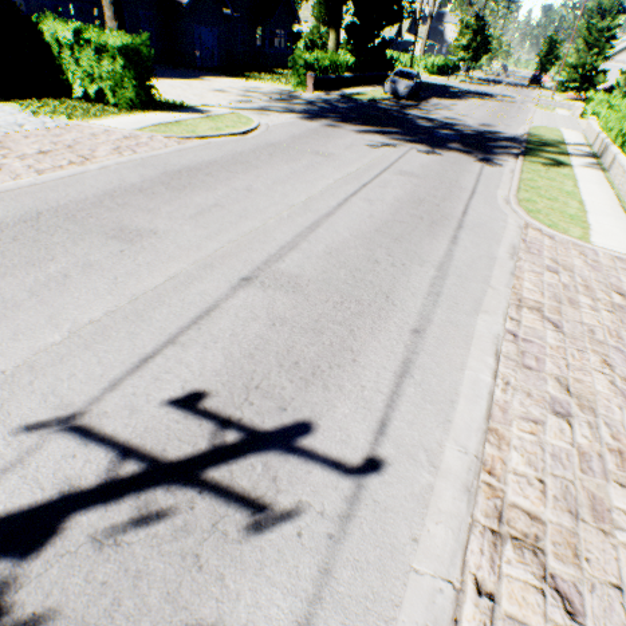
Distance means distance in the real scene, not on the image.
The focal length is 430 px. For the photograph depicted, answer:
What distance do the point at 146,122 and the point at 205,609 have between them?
14643 mm

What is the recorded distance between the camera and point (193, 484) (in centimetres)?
364

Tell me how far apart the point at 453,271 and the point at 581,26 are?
8774cm

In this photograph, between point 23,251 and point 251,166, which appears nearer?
point 23,251

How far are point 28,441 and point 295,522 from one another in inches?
96.0

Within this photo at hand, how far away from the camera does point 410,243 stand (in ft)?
27.7

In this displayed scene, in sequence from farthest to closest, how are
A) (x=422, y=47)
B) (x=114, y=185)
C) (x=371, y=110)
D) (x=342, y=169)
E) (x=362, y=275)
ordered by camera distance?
(x=422, y=47) → (x=371, y=110) → (x=342, y=169) → (x=114, y=185) → (x=362, y=275)

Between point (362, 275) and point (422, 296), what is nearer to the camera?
point (422, 296)

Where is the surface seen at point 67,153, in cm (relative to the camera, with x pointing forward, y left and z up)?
(1097, 566, 369)

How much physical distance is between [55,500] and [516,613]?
11.7 feet

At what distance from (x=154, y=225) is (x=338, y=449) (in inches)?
227

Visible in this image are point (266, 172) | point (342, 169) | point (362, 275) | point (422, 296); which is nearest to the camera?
point (422, 296)

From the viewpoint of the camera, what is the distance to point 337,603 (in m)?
2.87

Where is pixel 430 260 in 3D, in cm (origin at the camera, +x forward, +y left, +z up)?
(783, -222, 96)

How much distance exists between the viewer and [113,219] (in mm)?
8119

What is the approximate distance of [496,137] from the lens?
20.9 m

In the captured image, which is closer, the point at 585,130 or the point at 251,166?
the point at 251,166

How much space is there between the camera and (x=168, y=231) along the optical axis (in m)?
7.91

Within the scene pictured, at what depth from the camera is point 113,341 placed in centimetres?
520

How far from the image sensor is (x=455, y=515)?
11.4ft

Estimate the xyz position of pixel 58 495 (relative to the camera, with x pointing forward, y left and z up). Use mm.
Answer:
(3517, 1973, -1440)

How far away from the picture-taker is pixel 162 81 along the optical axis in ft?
75.3

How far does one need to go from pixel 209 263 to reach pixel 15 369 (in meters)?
3.04
